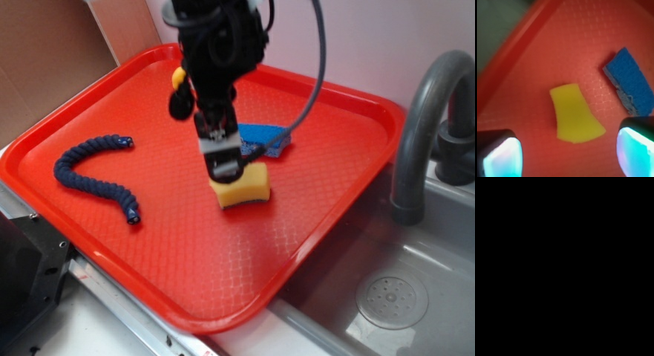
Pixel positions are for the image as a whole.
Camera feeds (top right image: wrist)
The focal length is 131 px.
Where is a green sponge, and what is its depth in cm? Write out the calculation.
Pixel: (574, 114)
Edge pixels: (566, 84), (583, 141)
Apparent span = sqrt((583 - 566)^2 + (141 - 84)^2) = 59 px
True span ≈ 5.1 cm
Depth = focal length * true span / apparent span = 131 * 5.1 / 59 = 11.3 cm
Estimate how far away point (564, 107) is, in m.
0.110
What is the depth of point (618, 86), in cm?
12.6
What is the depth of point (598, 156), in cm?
14.1
